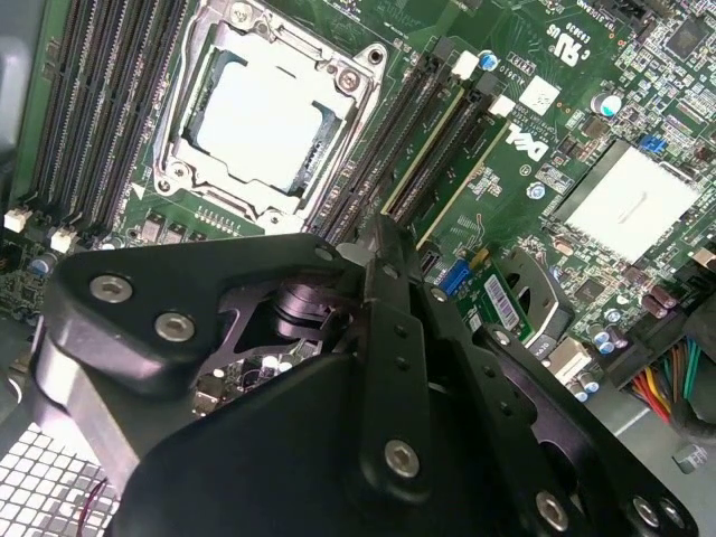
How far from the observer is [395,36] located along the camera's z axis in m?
0.172

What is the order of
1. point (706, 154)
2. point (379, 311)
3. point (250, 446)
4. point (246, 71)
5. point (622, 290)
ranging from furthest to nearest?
1. point (622, 290)
2. point (706, 154)
3. point (246, 71)
4. point (379, 311)
5. point (250, 446)

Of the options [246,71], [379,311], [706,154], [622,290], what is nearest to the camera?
[379,311]

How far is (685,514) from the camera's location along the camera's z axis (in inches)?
3.32

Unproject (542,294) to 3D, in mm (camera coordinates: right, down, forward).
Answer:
(69, 11, 164)

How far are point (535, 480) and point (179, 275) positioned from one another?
0.071 meters

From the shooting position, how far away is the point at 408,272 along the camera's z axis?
0.137m

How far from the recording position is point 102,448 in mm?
65

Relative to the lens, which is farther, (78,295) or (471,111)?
(471,111)

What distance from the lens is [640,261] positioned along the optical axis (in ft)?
0.717

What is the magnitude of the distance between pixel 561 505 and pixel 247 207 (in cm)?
17.0

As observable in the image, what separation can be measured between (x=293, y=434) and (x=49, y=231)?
0.627ft

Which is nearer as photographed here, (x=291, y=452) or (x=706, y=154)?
(x=291, y=452)

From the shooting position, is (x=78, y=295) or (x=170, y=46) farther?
(x=170, y=46)

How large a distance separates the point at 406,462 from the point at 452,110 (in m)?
0.151

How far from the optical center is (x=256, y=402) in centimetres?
7.0

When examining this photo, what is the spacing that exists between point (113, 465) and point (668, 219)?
22.6cm

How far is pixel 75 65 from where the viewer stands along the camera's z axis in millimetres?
176

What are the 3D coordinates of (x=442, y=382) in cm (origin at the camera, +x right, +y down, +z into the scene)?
(2.0, 2.7, 10.1)

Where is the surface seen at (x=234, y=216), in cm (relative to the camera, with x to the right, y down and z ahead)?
(-5.8, -2.3, 21.0)

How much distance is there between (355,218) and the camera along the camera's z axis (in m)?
0.209

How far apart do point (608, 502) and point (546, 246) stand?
0.499ft

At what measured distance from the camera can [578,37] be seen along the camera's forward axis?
6.76 inches
